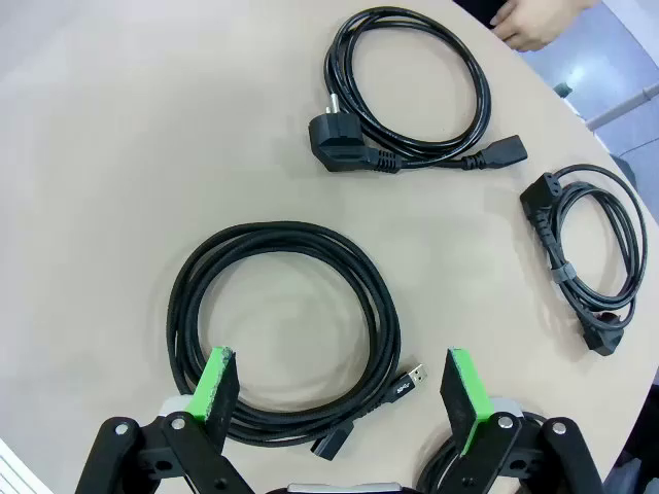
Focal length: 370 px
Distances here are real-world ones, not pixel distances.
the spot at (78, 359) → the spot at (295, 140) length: 23 cm
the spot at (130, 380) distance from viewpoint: 22 cm
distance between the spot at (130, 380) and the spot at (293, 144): 21 cm
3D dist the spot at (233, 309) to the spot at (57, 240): 15 cm
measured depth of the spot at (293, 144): 26 cm
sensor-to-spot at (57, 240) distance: 22 cm
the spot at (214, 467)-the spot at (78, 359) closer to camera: the spot at (214, 467)
